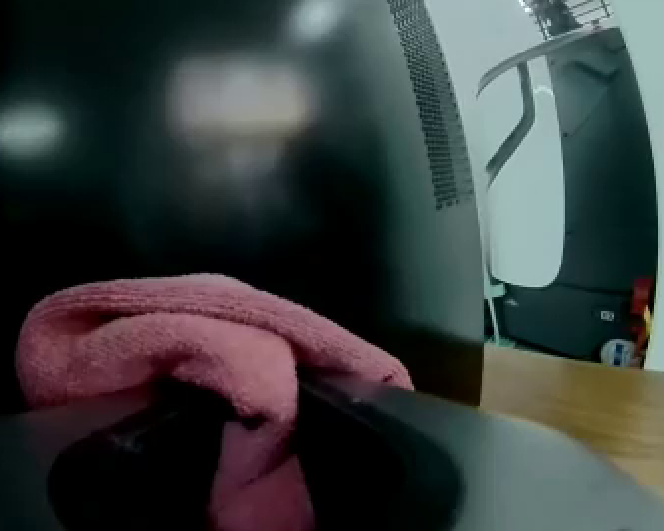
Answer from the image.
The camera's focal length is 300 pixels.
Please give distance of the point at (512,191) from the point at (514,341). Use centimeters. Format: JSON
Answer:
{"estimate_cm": 58.2}
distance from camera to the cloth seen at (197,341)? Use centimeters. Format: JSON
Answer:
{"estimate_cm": 8.6}
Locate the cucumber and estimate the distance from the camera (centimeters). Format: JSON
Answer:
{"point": null, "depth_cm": null}
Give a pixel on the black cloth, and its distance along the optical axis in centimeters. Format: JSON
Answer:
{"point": null, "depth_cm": null}
